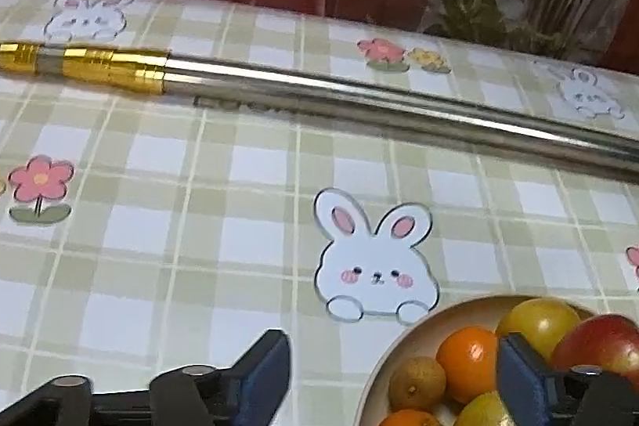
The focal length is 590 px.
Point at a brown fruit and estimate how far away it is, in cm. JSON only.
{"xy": [416, 384], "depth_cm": 25.0}
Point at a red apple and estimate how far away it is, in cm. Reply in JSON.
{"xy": [617, 344], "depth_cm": 21.2}
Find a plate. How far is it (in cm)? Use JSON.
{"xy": [421, 341], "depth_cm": 27.9}
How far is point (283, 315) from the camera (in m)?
0.294
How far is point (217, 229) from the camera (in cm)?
31.9
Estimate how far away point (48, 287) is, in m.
0.262
